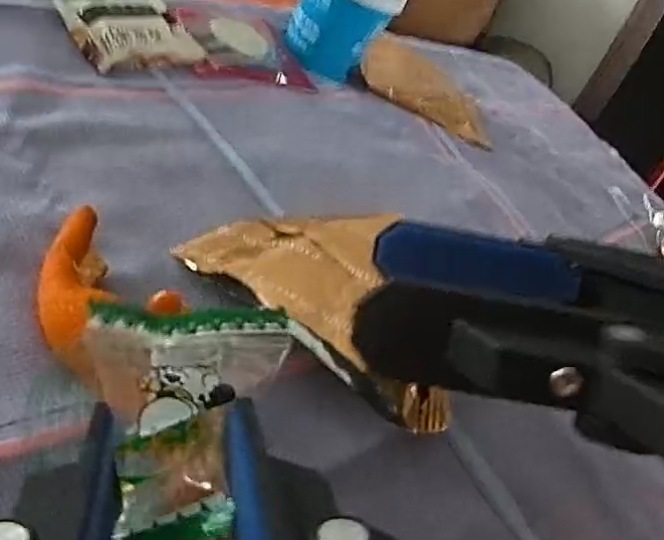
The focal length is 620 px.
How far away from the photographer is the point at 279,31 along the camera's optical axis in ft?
1.197

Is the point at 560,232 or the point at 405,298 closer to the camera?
the point at 405,298

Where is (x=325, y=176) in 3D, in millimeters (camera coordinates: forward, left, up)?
(278, 2, 42)

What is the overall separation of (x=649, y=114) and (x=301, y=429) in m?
1.570

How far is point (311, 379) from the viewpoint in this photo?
0.606 feet

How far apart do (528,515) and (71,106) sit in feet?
0.746

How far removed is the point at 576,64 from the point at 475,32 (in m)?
0.424

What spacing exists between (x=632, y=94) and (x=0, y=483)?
1.617 meters

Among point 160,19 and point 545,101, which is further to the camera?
point 545,101

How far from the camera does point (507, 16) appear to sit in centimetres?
154.8

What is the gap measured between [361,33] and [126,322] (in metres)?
0.268

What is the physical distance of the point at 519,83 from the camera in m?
0.595

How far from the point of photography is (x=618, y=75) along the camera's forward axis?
141.1 cm

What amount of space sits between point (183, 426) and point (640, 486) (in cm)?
21.5

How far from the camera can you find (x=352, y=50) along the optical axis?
35.0 centimetres

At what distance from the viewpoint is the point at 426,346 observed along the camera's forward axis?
0.110 metres

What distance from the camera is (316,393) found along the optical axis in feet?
0.598

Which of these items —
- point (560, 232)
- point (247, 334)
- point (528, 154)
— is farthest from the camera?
point (528, 154)

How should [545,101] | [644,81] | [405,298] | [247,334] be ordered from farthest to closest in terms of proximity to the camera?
1. [644,81]
2. [545,101]
3. [247,334]
4. [405,298]

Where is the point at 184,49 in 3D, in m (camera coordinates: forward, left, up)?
(0.285, 0.069, 0.109)

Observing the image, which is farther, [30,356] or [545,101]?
[545,101]

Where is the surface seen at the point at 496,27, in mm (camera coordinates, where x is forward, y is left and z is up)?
(1568, -478, 644)

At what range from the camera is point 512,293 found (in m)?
0.166
